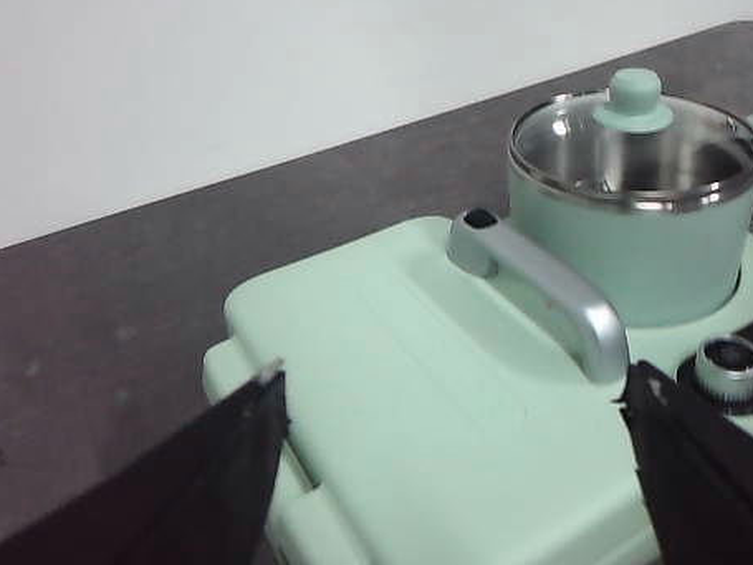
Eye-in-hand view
How far to the side of the end effector does the knob located at (727, 360) lie?
right 14.3 centimeters

how far till the fingertips are even with the lid located at (628, 148)
~35.9 centimeters

how far should the hand go to the side and up or down to be in front of the green hinged griddle plate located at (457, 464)
left 0.1 centimeters and down 15.4 centimeters

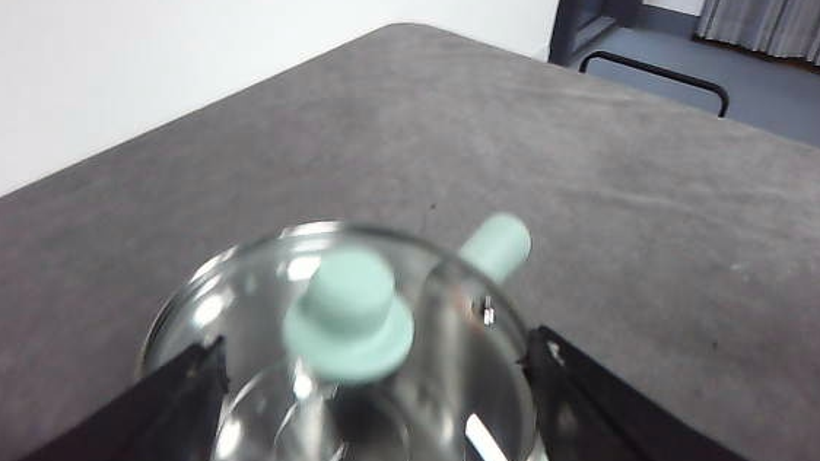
How far to the side of the end effector does the lid located at (375, 345) lie?
left 0.2 centimeters

how far till the fingertips are even with the lid located at (375, 345)
~10.0 centimeters

